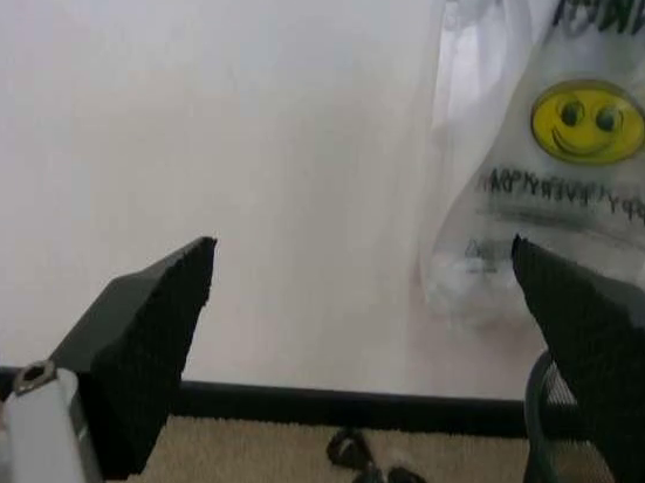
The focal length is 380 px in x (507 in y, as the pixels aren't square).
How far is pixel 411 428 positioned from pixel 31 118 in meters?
0.599

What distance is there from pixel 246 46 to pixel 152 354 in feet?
1.253

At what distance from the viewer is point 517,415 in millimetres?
562

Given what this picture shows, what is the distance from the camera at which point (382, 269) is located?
0.501m

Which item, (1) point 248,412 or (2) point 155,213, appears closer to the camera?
(2) point 155,213

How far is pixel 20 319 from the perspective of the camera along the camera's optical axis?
566mm

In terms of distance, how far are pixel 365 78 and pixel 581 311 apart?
1.208 ft

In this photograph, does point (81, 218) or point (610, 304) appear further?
point (81, 218)

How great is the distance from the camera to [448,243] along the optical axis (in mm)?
415

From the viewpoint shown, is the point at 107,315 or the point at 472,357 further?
the point at 472,357

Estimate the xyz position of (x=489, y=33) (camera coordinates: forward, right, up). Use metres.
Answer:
(0.379, 0.169, 0.157)

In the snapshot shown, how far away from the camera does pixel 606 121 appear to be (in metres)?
0.388

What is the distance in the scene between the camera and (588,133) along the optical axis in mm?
395

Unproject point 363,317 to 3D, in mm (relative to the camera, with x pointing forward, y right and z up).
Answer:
(527, 59, -80)

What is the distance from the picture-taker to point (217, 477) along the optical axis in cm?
52.4

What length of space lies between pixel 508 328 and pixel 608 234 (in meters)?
0.157

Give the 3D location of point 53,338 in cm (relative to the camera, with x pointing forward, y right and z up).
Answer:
(57.2, -40.1, -10.9)

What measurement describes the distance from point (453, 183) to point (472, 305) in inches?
4.29

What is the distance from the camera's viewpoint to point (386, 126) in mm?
443

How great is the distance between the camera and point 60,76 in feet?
1.473

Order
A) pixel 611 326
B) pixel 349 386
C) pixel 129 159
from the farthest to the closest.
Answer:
pixel 349 386 > pixel 129 159 > pixel 611 326

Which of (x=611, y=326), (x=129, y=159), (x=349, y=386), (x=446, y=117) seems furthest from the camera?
(x=349, y=386)
